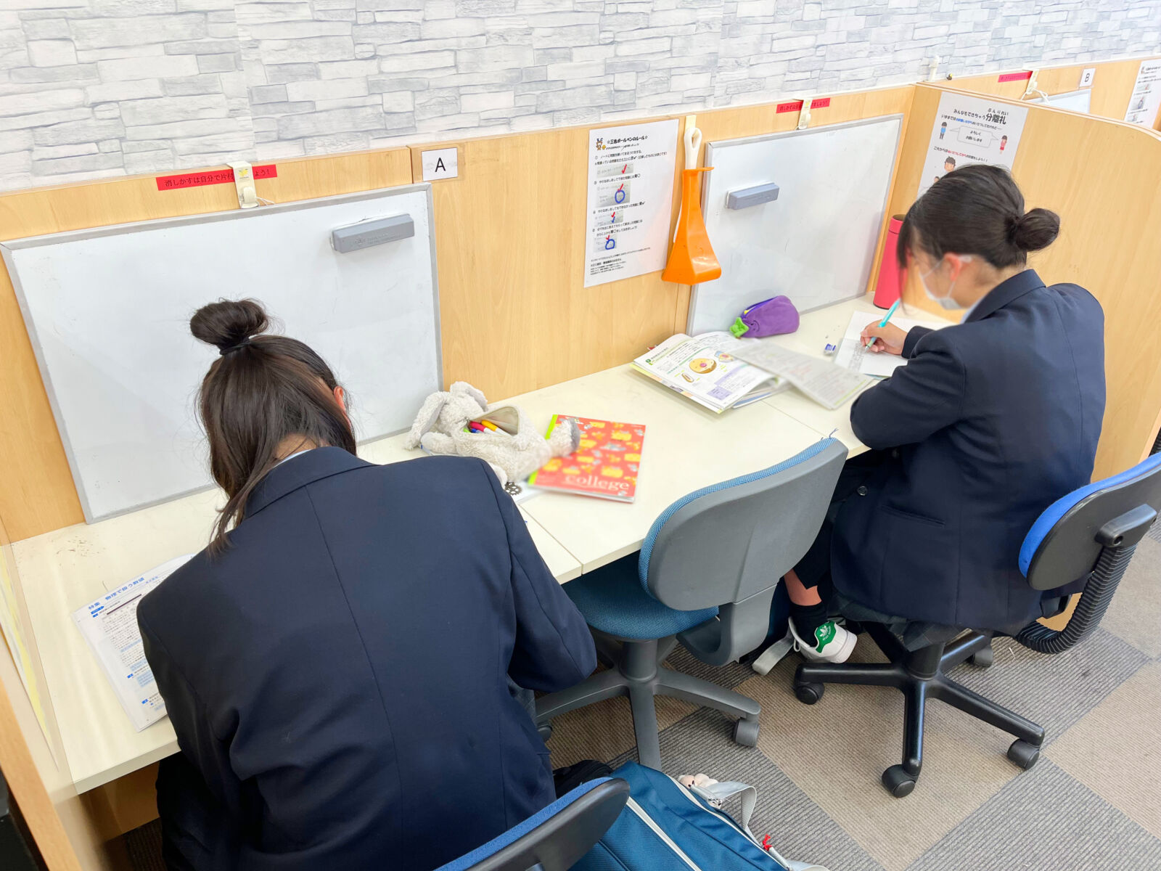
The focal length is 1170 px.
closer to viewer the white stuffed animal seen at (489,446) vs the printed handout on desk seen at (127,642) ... the printed handout on desk
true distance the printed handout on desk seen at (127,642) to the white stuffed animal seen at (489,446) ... 63 cm
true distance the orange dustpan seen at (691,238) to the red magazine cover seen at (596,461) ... 50 cm
